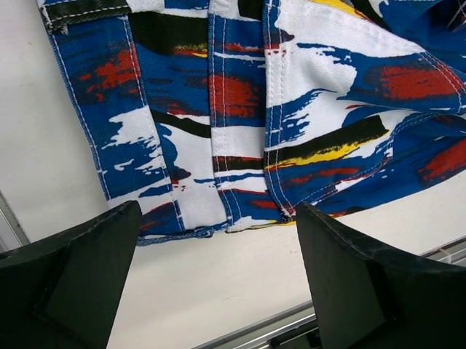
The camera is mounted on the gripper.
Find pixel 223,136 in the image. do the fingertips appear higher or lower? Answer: The fingertips are lower in the image.
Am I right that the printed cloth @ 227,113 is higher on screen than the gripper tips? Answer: Yes.
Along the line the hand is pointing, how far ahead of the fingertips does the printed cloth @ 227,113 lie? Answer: Something like 73 millimetres.
